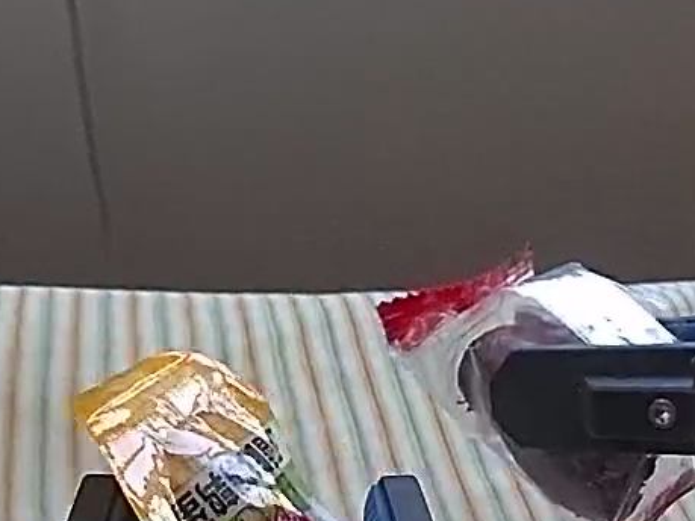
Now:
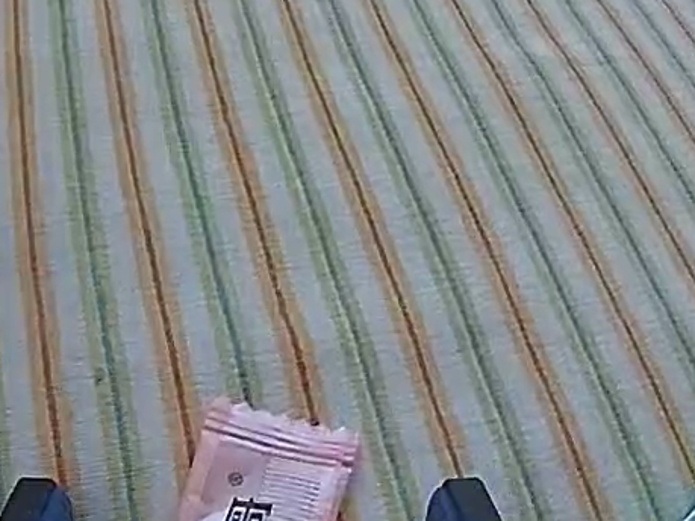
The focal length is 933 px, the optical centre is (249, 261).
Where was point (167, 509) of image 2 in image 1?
out of view
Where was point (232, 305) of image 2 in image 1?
out of view
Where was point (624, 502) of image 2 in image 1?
out of view
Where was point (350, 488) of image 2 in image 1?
out of view
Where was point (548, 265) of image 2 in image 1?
out of view
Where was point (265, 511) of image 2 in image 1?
out of view
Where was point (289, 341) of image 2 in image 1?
out of view
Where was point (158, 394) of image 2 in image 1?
out of view
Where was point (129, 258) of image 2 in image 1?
out of view
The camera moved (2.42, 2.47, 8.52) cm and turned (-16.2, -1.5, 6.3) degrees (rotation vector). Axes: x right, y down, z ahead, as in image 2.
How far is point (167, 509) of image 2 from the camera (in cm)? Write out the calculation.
Match in image 1: out of view, so can't triangulate
Depth: about 12.4 cm
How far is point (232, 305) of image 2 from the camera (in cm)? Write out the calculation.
Match in image 1: out of view, so can't triangulate
Depth: about 14.5 cm
